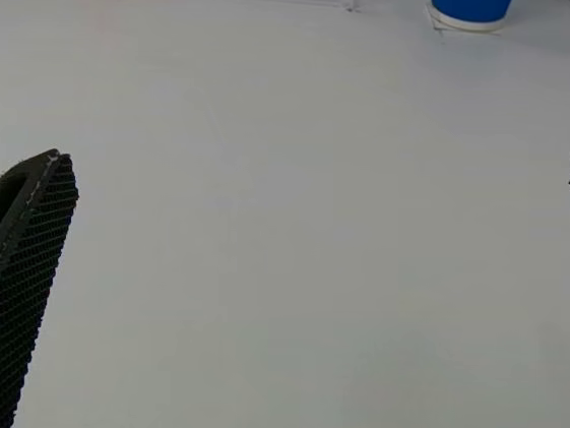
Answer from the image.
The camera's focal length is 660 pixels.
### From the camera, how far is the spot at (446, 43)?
It's about 486 mm away.

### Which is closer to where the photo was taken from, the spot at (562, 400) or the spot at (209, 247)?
Should be the spot at (562, 400).

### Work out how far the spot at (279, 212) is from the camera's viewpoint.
Roughly 326 mm.

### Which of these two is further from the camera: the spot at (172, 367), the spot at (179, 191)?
The spot at (179, 191) is deeper.

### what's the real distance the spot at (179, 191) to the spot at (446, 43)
Straight line: 258 mm.

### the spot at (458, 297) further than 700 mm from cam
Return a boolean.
False

